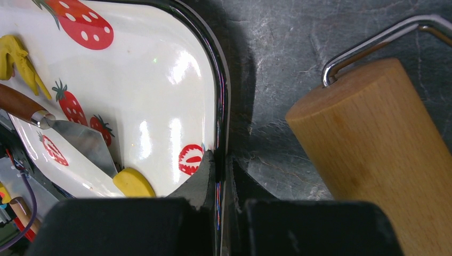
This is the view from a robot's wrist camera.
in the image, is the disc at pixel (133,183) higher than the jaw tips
No.
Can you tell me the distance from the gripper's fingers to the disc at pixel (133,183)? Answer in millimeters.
About 110 mm straight-line.
